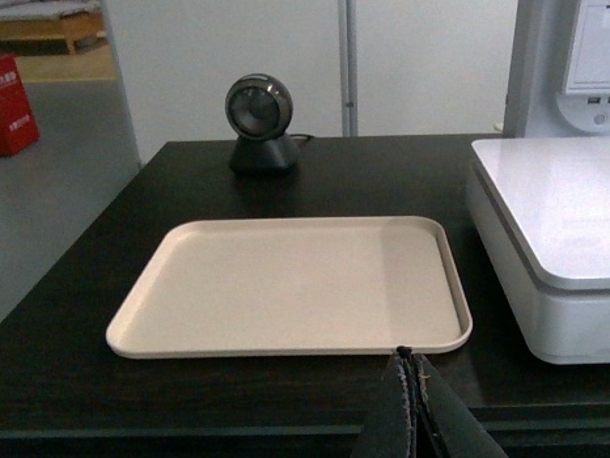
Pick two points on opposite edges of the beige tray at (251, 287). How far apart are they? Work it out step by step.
Actual size ≈ 30.1 cm
Edges: (133, 290), (459, 283)
Size in pixels = sqrt((459 - 133)^2 + (290 - 283)^2) = 326 px
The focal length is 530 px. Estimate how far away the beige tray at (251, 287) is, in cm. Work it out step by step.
Depth = focal length * actual size / size in pixels = 530 * 30.1 / 326 = 48.9 cm
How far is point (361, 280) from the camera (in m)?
0.505
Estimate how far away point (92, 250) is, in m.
0.576
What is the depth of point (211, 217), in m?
0.640
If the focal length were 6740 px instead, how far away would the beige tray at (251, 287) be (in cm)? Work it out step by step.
Depth = focal length * actual size / size in pixels = 6740 * 30.1 / 326 = 622.3 cm
